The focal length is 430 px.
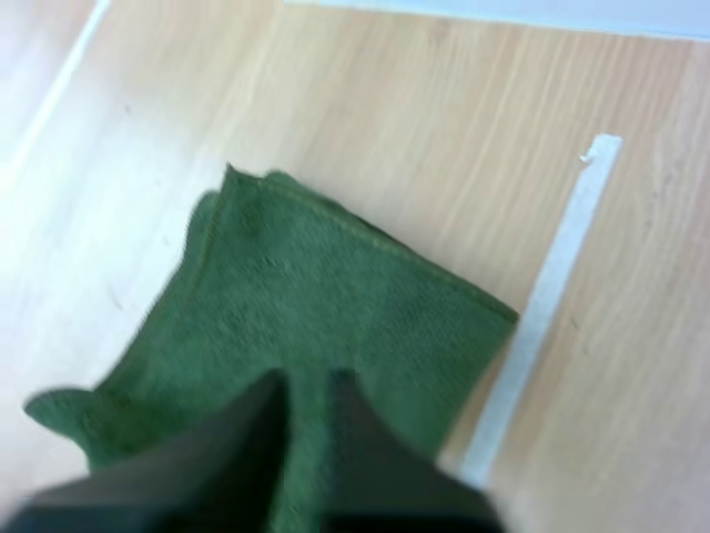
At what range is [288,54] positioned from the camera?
29.7cm

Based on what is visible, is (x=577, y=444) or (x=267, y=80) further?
(x=267, y=80)

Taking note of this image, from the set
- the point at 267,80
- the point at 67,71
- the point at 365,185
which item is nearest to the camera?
the point at 365,185

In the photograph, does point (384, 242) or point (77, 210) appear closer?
point (384, 242)

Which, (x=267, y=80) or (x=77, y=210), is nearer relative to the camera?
(x=267, y=80)

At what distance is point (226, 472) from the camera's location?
64 millimetres

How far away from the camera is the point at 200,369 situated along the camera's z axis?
0.713 feet

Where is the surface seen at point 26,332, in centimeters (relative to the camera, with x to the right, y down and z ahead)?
(-25.0, 4.7, 31.8)

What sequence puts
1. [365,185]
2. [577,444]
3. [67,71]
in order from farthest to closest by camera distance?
[67,71], [365,185], [577,444]

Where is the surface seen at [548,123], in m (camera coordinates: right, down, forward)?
(0.099, -0.077, 0.225)

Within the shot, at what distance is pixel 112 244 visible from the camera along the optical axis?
0.310 m

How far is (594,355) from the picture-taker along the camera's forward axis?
0.630 ft

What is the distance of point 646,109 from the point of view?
0.210 meters

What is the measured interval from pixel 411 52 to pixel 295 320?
7.02 inches

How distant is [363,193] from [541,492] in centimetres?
17.4

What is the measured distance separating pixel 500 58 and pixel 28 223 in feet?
1.233

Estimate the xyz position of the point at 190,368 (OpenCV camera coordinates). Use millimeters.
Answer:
(-87, 50, 220)

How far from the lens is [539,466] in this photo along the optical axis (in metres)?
0.189

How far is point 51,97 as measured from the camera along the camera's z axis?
37.8 cm

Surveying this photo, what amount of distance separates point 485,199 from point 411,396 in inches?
4.27

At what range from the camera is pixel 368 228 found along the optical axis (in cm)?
24.0

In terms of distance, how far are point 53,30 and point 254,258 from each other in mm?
358

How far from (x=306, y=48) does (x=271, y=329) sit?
0.198m
